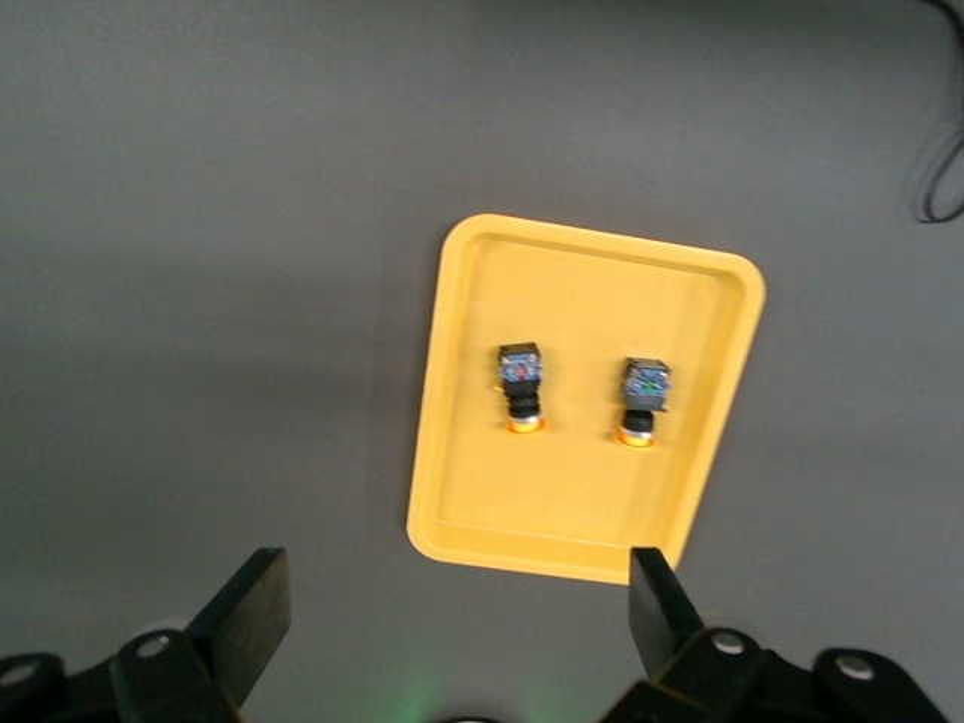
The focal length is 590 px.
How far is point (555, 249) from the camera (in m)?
0.487
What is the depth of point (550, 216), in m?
0.481
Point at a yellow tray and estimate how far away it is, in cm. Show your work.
Location: (558, 500)
Endpoints: (425, 381), (723, 424)
Apparent size = sqrt((723 - 425)^2 + (424 - 381)^2) = 301 px
Real size: about 26.8 cm
Depth = focal length * real size / apparent size = 590 * 26.8 / 301 = 52.5 cm
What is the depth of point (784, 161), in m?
0.467
